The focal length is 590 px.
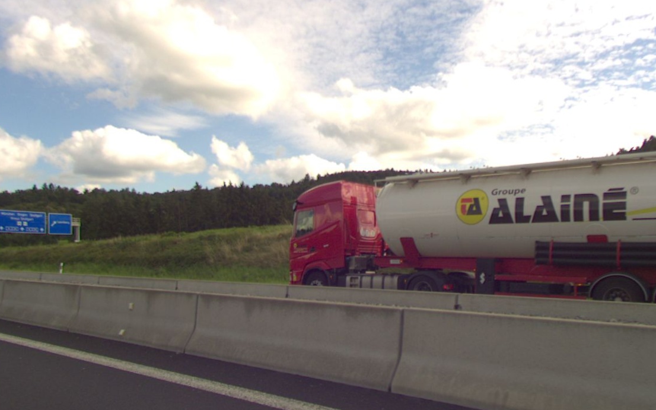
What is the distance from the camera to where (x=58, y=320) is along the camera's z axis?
10794 mm

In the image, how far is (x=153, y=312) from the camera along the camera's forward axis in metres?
8.94

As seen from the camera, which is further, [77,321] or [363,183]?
[363,183]

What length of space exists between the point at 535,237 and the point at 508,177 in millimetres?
1680

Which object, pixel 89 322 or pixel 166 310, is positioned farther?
pixel 89 322

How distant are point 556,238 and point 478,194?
230cm

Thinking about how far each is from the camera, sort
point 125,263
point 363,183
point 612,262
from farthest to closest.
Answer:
point 125,263, point 363,183, point 612,262

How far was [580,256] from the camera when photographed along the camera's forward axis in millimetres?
13676

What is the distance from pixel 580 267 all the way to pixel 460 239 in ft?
9.98

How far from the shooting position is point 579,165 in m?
13.8

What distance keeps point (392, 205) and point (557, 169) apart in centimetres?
474

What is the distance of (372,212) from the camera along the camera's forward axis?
17.3 metres

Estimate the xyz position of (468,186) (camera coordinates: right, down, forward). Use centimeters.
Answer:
(371, -46, 1544)

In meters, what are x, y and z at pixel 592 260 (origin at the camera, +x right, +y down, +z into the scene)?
(6.13, 1.25, 13.46)

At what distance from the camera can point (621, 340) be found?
4.52m

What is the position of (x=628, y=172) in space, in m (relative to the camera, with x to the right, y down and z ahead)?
(6.62, -0.69, 12.88)

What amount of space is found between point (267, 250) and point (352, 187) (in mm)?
20588

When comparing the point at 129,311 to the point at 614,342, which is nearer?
the point at 614,342

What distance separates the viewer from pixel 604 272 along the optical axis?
13277 millimetres

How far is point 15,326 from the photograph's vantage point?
37.9 ft

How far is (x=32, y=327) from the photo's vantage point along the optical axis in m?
11.2

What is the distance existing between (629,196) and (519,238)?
2.71 metres

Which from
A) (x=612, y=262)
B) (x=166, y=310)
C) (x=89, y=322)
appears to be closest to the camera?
(x=166, y=310)
